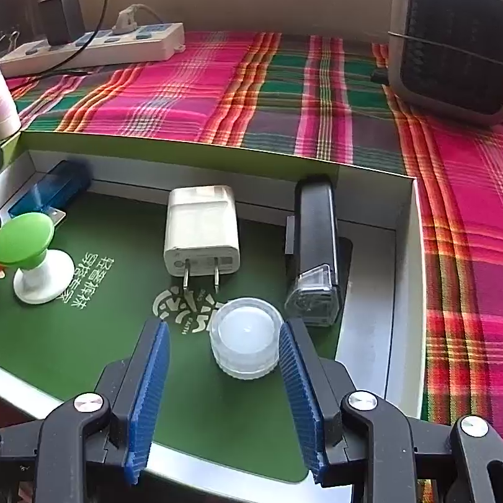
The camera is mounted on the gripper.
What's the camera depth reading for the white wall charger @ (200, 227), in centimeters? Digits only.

16.8

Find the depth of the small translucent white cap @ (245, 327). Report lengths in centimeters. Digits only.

13.5

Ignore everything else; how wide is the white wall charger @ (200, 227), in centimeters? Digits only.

3.2

